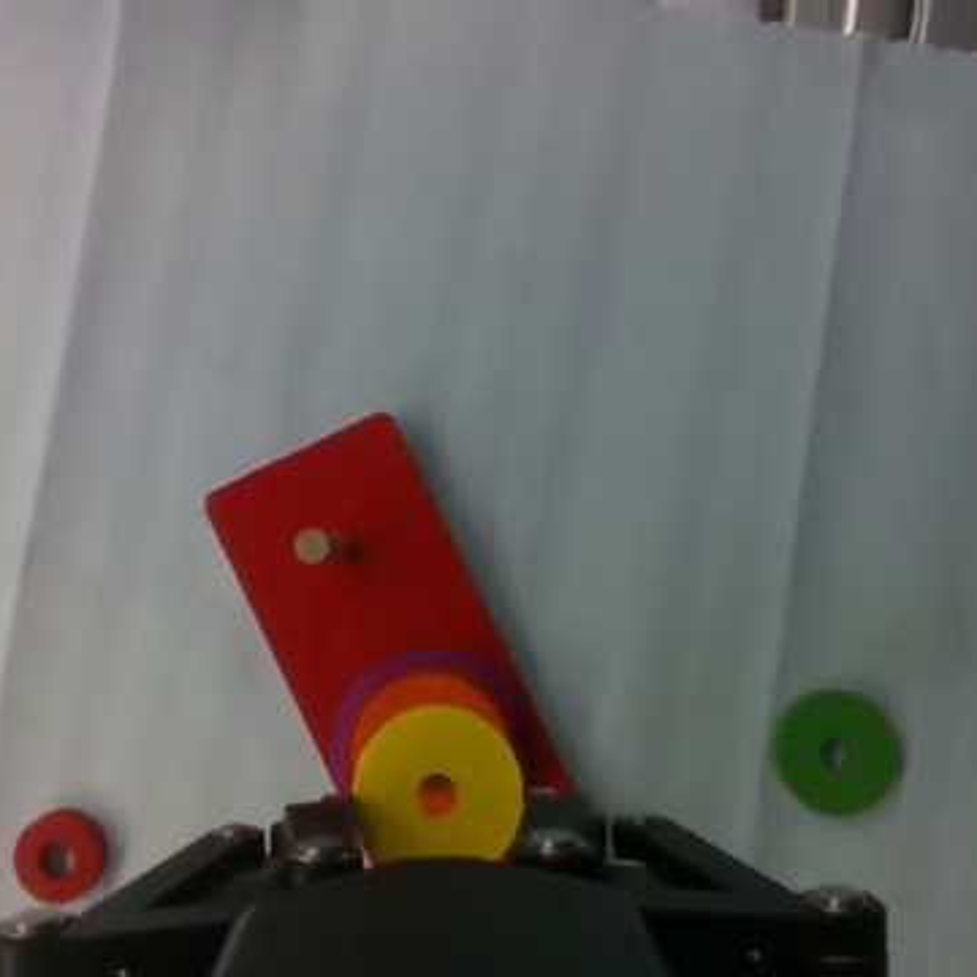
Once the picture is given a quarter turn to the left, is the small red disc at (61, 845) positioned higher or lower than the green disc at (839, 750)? Lower
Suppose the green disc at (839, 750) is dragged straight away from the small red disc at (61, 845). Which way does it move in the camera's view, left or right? Right
